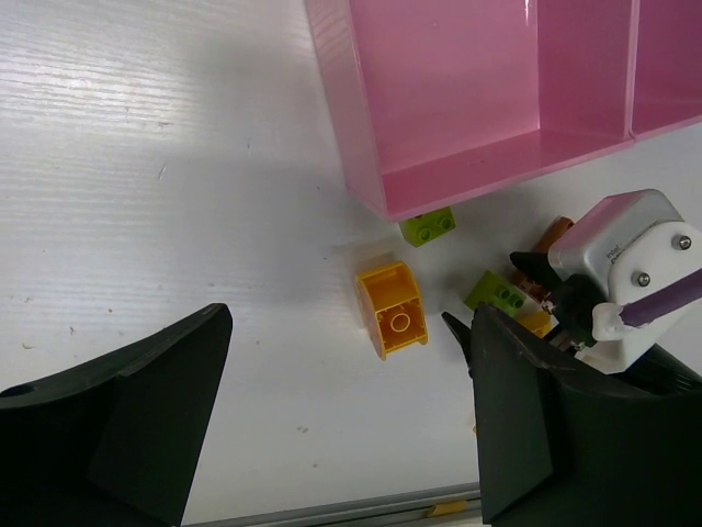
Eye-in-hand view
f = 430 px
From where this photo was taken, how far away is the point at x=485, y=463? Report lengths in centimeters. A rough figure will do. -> 12 cm
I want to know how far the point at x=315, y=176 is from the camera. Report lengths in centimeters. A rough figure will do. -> 26 cm
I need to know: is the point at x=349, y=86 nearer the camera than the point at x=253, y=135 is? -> yes
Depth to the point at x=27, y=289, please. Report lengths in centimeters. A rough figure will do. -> 24 cm
